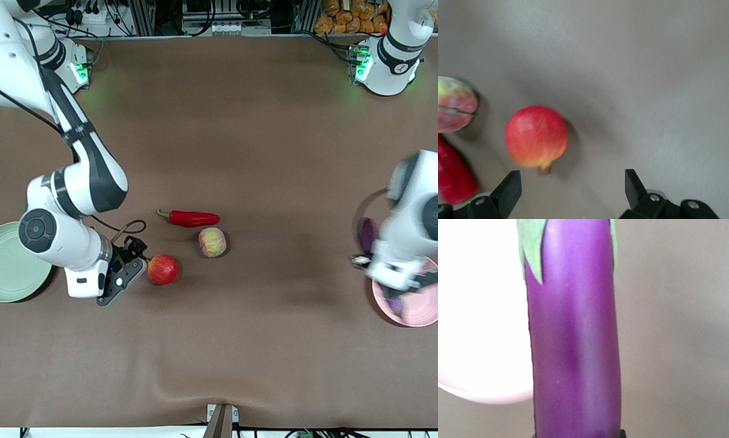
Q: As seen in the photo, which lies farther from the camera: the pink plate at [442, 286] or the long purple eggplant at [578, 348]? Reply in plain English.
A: The pink plate.
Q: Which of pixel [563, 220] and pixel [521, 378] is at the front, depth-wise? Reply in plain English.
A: Pixel [563, 220] is closer to the camera.
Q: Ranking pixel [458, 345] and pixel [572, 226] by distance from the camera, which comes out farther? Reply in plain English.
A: Probably pixel [458, 345].
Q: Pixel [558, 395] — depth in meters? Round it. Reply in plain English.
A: Depth: 0.11 metres.
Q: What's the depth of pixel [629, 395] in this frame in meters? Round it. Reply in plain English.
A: Its depth is about 0.29 metres.
